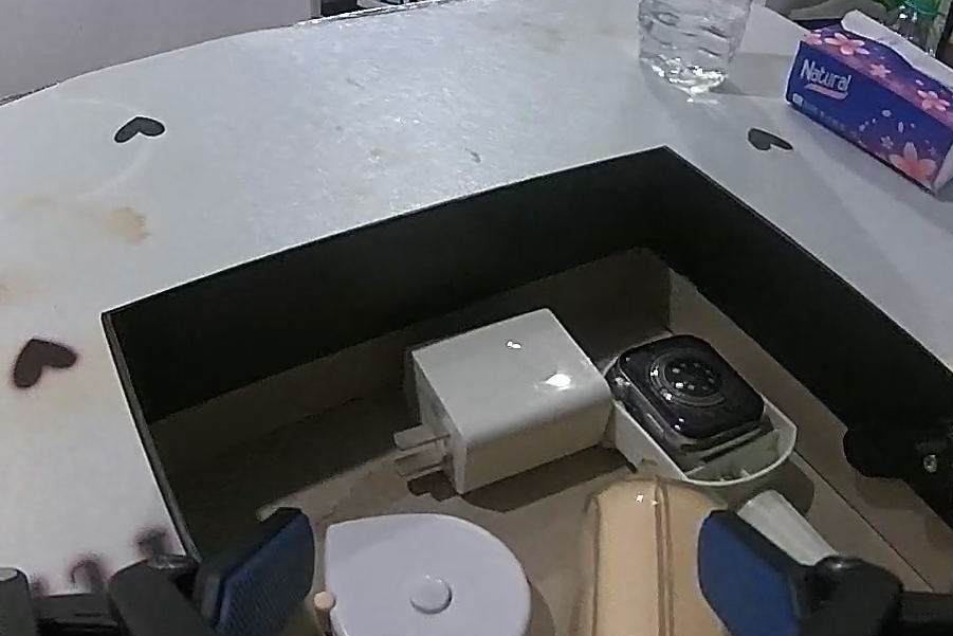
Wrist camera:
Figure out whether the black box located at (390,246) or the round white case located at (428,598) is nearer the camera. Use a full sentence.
From the camera's viewpoint, the closer of the round white case located at (428,598) and the black box located at (390,246) is the round white case.

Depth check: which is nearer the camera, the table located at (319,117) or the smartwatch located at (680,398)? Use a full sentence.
Between the table located at (319,117) and the smartwatch located at (680,398), the one closer to the camera is the smartwatch.

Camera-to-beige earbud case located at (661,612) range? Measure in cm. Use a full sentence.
The beige earbud case located at (661,612) sits 16.7 cm from the camera.

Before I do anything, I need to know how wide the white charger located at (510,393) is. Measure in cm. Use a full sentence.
The span of the white charger located at (510,393) from edge to edge is 6.4 cm.

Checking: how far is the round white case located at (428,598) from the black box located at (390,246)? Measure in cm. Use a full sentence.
The direct distance between the round white case located at (428,598) and the black box located at (390,246) works out to 10.0 cm.

